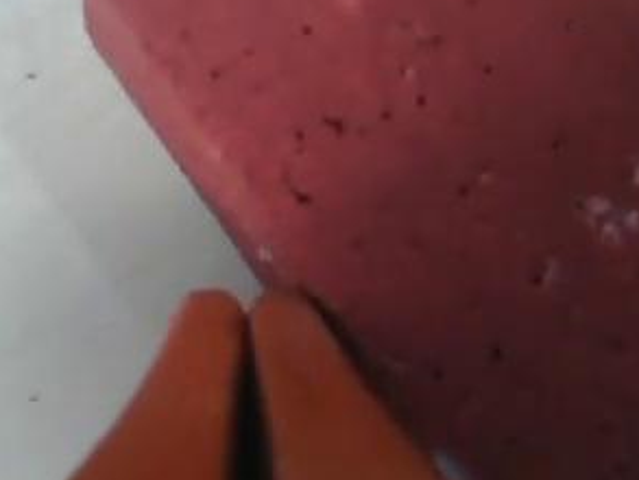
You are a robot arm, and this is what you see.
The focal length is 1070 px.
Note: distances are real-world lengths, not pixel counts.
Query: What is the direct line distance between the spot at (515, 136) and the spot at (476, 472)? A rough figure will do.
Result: 3cm.
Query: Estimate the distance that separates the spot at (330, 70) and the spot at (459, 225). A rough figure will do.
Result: 2cm.
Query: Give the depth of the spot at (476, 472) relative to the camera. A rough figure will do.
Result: 11cm.
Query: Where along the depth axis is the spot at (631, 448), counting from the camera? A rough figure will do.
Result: 12cm.
